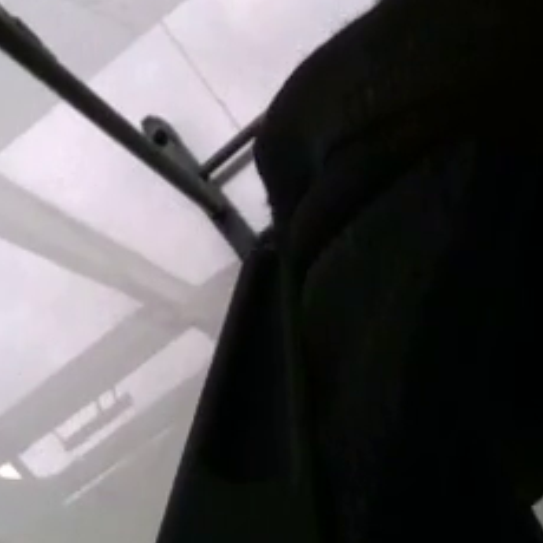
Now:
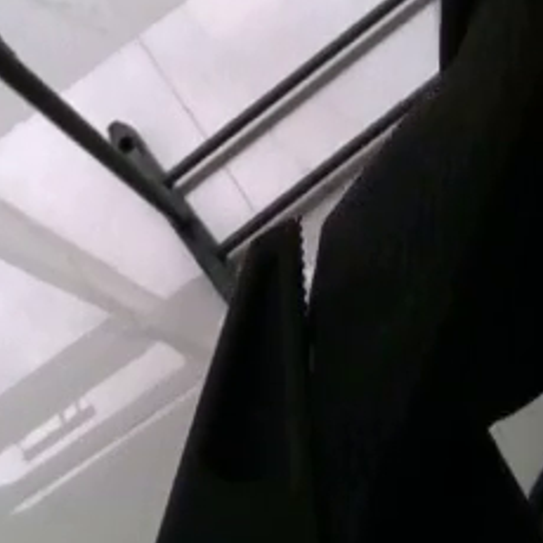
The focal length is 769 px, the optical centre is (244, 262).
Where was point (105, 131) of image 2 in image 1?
[139, 125]
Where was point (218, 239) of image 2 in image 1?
[254, 229]
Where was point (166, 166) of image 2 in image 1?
[201, 158]
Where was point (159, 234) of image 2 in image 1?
[194, 224]
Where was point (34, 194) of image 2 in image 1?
[69, 189]
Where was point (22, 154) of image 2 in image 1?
[56, 150]
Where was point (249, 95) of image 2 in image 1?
[279, 82]
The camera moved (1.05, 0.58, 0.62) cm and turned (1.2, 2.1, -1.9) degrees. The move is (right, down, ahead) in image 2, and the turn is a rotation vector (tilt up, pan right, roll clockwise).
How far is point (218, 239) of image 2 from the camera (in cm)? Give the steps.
Match in image 1: (254, 229)
Lens distortion: small
Without the rotation = (254, 229) rotated by (-1.2, -2.1, 1.9) degrees = (227, 245)
Shift in x = 227 − 218 = 9 px, too small to triangulate
Depth by eye ≈ 102.4 cm
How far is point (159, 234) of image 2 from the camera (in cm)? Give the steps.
Match in image 1: (194, 224)
Lens distortion: small
Without the rotation = (194, 224) rotated by (-1.2, -2.1, 1.9) degrees = (167, 238)
Shift in x = 167 − 159 = 8 px, too small to triangulate
Depth by eye ≈ 104.7 cm
